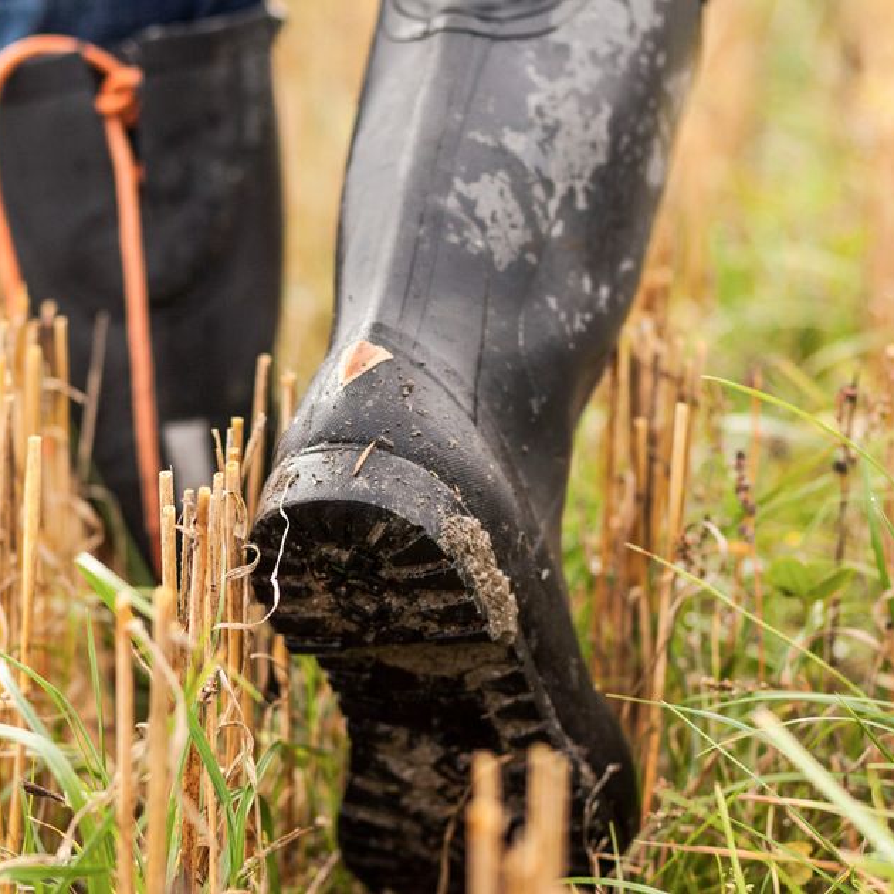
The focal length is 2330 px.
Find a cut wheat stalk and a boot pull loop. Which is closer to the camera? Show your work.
Cut wheat stalk: pixel (26, 615), depth ≈ 77.2 cm
Boot pull loop: pixel (127, 219), depth ≈ 94.8 cm
Comparison: 77.2 < 94.8
Closer to the camera: cut wheat stalk
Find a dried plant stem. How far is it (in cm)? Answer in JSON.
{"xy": [666, 605], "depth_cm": 81.9}
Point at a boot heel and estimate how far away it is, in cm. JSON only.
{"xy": [376, 555], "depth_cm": 69.6}
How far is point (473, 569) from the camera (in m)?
0.709
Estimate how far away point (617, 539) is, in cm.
87.2
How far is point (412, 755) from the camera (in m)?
0.773
